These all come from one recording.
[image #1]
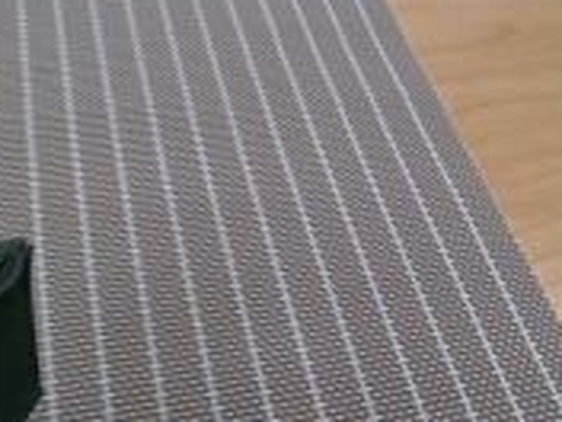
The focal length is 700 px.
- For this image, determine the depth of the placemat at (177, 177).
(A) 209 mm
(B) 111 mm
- (A)
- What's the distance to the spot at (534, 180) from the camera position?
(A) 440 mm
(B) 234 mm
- (B)
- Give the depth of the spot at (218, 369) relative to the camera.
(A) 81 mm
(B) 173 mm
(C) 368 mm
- (B)
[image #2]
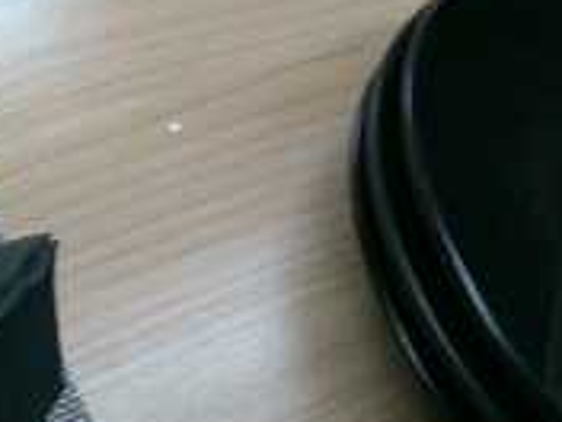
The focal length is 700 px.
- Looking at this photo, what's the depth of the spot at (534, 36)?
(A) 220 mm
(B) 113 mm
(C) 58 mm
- (A)
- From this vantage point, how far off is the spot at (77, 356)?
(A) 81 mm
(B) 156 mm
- (B)
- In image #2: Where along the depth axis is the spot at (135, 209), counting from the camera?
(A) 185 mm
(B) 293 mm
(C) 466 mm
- (A)
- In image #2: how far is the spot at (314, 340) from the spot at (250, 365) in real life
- 18 mm
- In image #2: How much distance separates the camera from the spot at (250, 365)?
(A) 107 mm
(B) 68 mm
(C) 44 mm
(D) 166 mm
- (D)
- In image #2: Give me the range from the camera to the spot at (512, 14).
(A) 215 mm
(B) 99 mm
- (A)
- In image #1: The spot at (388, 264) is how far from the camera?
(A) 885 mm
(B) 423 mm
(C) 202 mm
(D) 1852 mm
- (C)
